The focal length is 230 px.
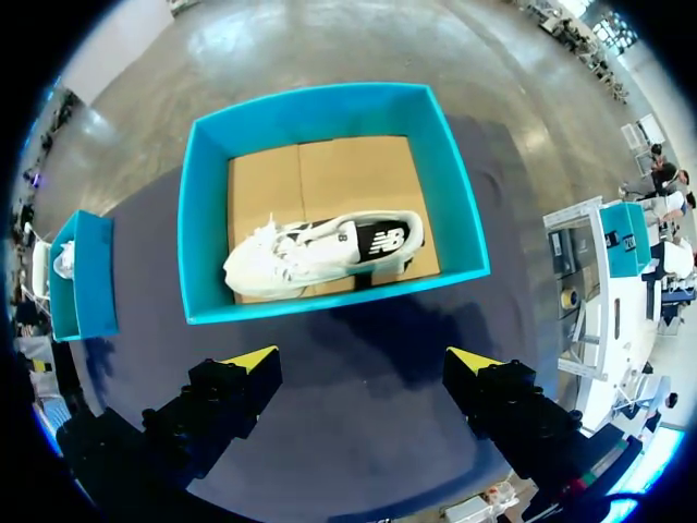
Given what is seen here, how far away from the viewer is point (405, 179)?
38.9 centimetres

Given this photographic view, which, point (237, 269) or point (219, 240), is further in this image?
point (219, 240)

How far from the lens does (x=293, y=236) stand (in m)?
0.28

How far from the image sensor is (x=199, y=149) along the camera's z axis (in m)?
0.25

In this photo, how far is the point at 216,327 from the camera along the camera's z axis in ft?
1.11

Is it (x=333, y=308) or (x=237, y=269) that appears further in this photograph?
(x=333, y=308)

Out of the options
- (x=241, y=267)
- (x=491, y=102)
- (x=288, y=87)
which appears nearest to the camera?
(x=241, y=267)

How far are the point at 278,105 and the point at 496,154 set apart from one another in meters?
0.47

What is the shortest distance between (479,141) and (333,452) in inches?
28.94

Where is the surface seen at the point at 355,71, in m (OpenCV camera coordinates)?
(-0.020, -0.478, 0.406)

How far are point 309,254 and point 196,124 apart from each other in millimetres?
280

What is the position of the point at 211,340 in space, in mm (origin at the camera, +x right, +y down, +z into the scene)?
(-276, 132, 335)

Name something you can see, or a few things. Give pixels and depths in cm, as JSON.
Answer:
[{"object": "shoe", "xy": [317, 254], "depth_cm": 26.5}]

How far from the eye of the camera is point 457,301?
15.12 inches

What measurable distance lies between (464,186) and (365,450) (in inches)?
19.13

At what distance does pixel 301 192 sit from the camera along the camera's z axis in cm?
36.9

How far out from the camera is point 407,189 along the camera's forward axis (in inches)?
15.27

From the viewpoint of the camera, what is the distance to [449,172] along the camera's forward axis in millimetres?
284
